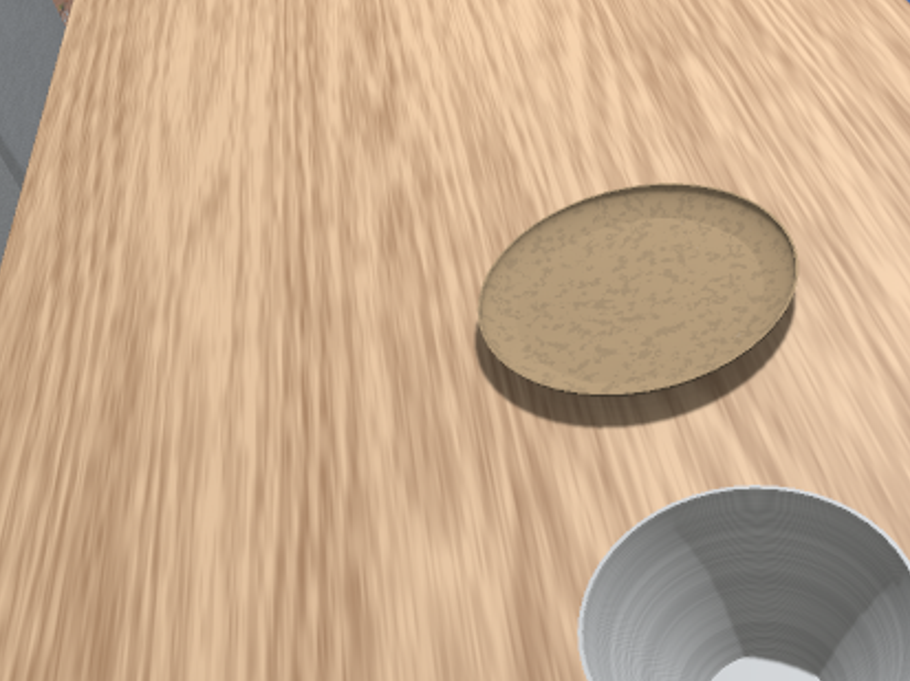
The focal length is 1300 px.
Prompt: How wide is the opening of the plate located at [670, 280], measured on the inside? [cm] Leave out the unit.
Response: 13.6

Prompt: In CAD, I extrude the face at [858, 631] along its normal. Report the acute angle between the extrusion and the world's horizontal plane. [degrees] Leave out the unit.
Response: 33

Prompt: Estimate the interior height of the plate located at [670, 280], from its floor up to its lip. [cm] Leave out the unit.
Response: 0.9

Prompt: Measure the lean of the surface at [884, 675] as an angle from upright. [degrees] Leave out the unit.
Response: 32

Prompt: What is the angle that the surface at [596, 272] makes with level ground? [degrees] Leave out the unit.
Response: 0

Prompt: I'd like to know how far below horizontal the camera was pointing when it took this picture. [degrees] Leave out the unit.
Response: 39

